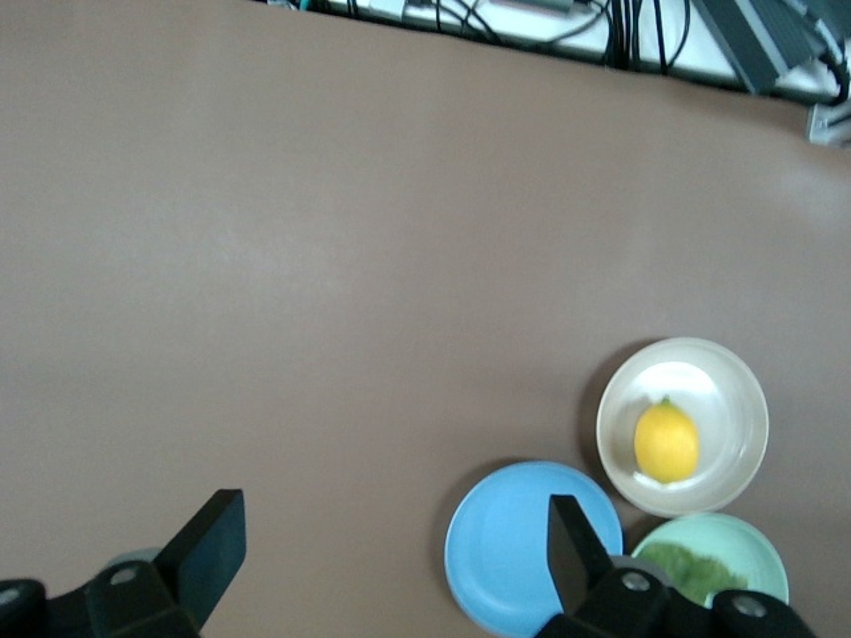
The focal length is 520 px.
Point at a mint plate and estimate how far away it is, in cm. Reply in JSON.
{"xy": [751, 542], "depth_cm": 57.9}
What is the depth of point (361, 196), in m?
0.57
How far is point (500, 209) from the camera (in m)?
0.57
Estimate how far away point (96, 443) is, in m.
0.56
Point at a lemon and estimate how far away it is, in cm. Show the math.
Location: (665, 443)
Edges: (666, 398), (666, 484)
Apparent size = 484 - 398 = 86 px
Physical size ≈ 9.2 cm
Depth = focal length × physical size / apparent size = 520 × 9.2 / 86 = 55.6 cm
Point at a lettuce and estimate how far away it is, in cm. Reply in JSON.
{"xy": [698, 570], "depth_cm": 58.1}
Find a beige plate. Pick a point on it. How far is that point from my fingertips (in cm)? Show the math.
Where the fingertips would meet: pixel (397, 519), depth ≈ 16.4 cm
Beige plate: pixel (734, 400), depth ≈ 57.9 cm
Ahead = object depth - fingertip depth = 57.9 - 16.4 = 41.5 cm
Right of the fingertips ≈ 35.5 cm
Down from the fingertips ≈ 2.4 cm
Total distance = √(ahead² + right² + down²) = √(41.5² + 35.5² + 2.4²) = 54.7 cm
